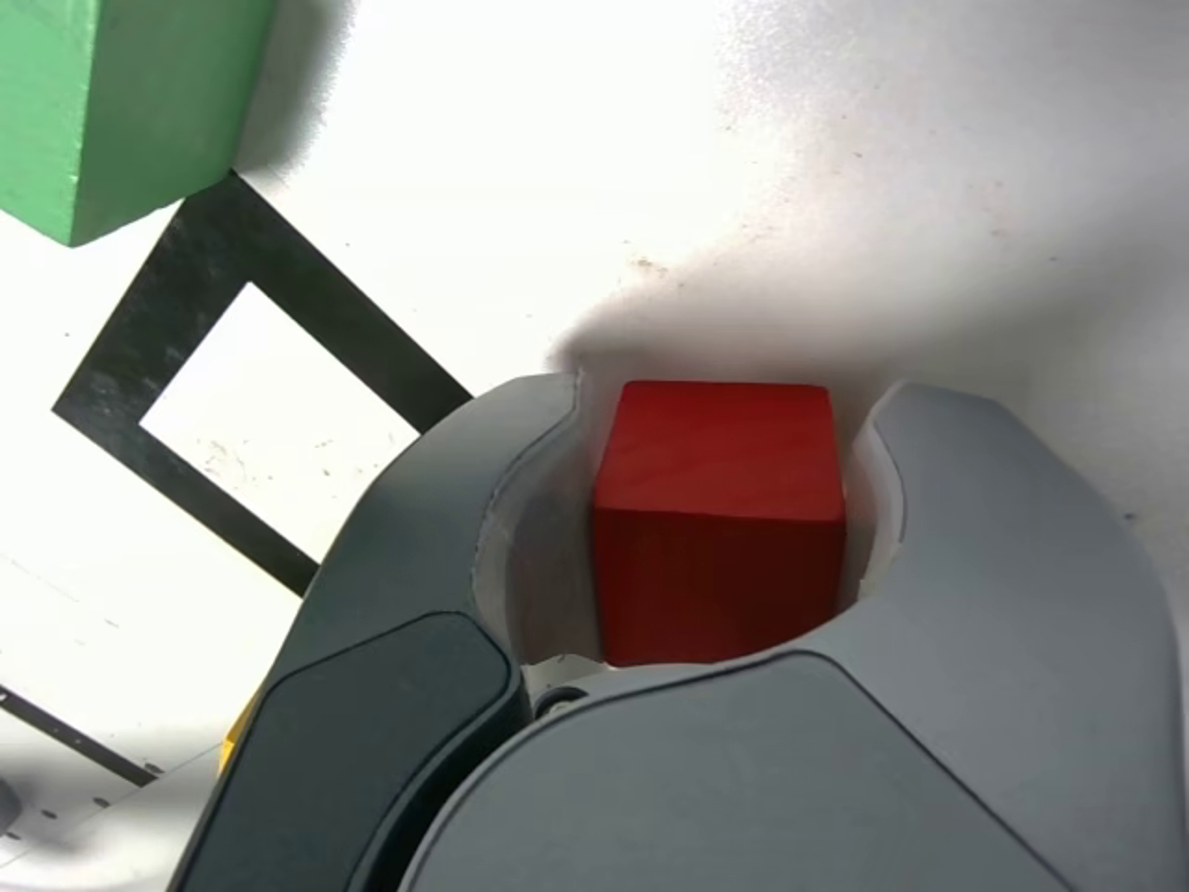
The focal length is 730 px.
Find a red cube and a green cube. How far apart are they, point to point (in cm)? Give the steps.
Red cube: pixel (716, 506), depth ≈ 11.0 cm
Green cube: pixel (125, 93), depth ≈ 9.7 cm
Difference in the image plane ≈ 10.0 cm
Depth difference = 11.0 − 9.7 = 1.3 cm
Distance = √(difference in the image plane² + depth difference²) = √(10.0² + 1.3²) = 10.1 cm
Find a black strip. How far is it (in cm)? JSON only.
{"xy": [97, 751], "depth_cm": 30.8}
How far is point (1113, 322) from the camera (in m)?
0.12
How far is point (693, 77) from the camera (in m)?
0.11
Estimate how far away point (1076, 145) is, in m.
0.11
